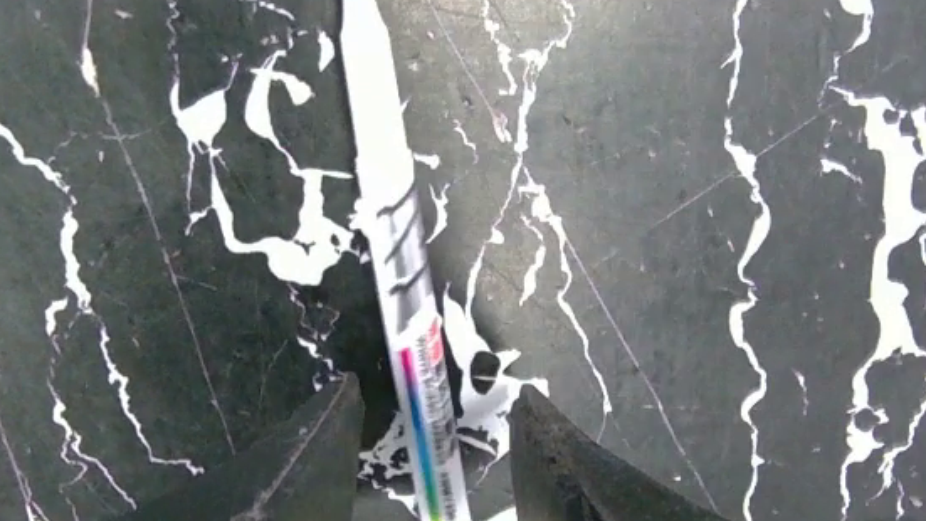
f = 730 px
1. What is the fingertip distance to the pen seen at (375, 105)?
2.3 inches.
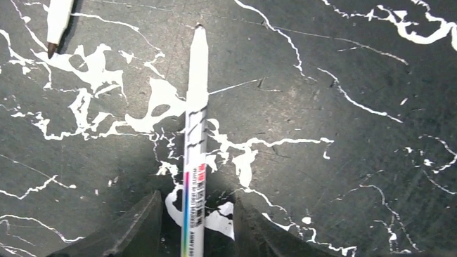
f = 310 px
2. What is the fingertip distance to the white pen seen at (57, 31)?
3.9 inches.
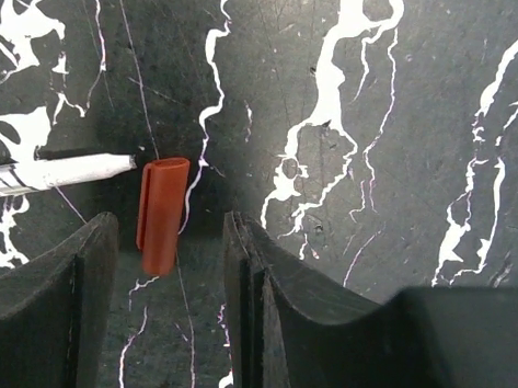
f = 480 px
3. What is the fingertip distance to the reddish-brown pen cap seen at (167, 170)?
0.7 inches.
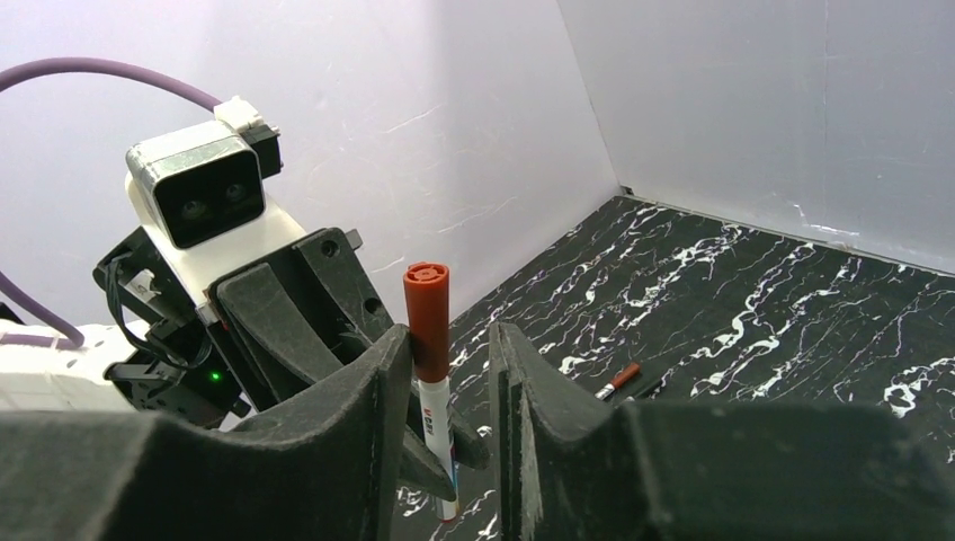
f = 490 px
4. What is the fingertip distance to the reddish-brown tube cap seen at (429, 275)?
1.0 inches.
